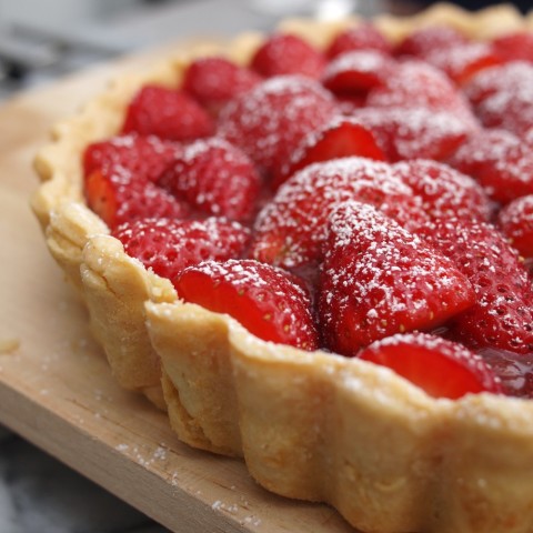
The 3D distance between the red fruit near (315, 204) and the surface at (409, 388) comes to 64 mm.
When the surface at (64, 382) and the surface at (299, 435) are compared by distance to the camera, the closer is the surface at (299, 435).
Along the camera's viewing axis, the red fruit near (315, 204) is 268 mm out.
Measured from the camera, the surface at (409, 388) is 215 mm away.
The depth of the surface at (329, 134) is 288 mm.
